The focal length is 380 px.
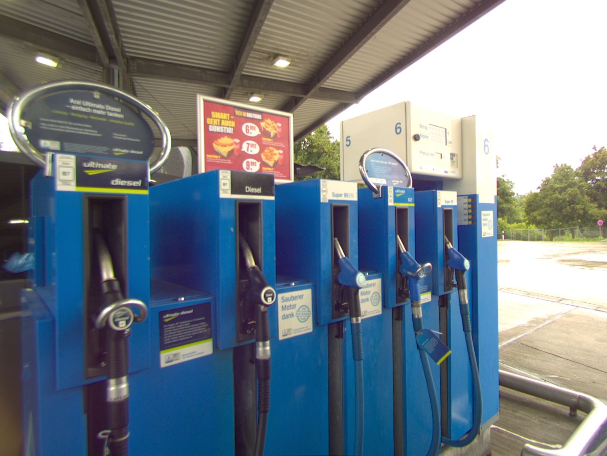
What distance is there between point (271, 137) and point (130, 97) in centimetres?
69

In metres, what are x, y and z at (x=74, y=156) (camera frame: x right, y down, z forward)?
(-1.30, -0.39, 2.21)

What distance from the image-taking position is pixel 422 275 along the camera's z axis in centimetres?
1122

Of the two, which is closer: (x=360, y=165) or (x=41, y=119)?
(x=360, y=165)

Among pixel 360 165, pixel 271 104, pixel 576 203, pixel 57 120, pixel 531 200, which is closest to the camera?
pixel 271 104

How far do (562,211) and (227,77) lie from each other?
191 ft

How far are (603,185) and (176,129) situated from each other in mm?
63893

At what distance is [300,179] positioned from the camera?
1568mm

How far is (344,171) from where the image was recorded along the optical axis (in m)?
1.55

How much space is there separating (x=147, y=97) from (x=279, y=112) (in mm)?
560

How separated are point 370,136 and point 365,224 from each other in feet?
2.13

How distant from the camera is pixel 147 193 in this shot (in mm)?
1156

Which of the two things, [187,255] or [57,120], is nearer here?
[187,255]

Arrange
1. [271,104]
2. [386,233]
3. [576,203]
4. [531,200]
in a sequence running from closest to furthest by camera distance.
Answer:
[271,104]
[386,233]
[576,203]
[531,200]

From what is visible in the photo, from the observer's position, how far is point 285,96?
1.64 metres

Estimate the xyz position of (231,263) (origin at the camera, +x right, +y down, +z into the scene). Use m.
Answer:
(-0.66, 0.32, 3.53)

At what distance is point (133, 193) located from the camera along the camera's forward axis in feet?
4.02

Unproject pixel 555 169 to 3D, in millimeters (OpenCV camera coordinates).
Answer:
(36241, -8082, 52215)

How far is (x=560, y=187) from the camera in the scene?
4792 cm

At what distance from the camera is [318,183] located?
1.69 meters

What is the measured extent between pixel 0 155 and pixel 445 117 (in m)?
2.21

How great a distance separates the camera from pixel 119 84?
3.38 ft

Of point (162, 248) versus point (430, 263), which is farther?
point (430, 263)
